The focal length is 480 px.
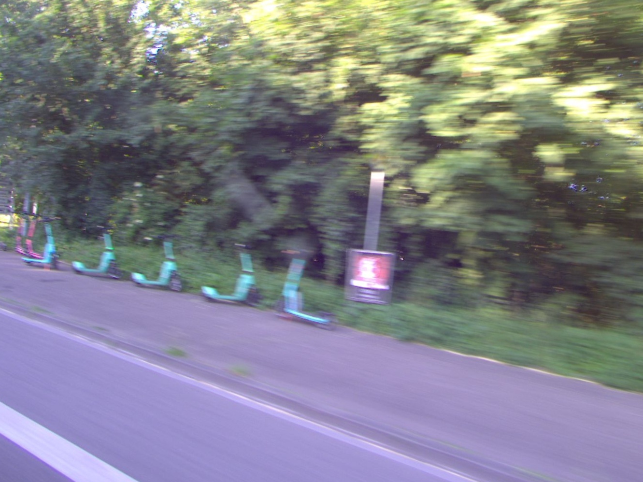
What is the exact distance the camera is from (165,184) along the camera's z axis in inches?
561

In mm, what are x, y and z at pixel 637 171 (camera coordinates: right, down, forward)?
(4538, -965, 6575)

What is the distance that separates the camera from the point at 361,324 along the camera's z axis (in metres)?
8.06

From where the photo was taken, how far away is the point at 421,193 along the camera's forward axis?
901 centimetres

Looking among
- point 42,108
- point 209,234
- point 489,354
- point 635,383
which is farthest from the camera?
point 42,108

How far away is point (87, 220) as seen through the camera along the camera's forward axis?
15084 millimetres

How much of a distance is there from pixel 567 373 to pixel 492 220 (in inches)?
99.4

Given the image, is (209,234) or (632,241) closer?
(632,241)

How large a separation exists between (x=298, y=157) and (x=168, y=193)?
577cm

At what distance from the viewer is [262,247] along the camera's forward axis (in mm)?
12122

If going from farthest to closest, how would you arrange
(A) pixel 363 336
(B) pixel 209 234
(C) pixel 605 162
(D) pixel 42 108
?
(D) pixel 42 108, (B) pixel 209 234, (A) pixel 363 336, (C) pixel 605 162

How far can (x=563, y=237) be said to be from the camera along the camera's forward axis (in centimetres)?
776

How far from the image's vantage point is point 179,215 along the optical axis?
1467cm

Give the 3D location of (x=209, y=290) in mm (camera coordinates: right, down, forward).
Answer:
(-2176, 936, 9515)

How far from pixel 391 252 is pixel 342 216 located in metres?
1.18

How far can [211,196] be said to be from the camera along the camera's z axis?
1401 cm

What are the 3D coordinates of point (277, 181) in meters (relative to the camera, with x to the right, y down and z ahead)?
(-0.87, -1.13, 9.69)

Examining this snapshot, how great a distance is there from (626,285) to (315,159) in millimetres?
6295

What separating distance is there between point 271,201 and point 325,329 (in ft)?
16.8

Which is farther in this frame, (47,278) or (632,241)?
(47,278)

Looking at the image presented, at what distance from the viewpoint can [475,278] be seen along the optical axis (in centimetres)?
891

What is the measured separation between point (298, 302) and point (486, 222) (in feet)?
11.1

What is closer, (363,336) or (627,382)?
(627,382)
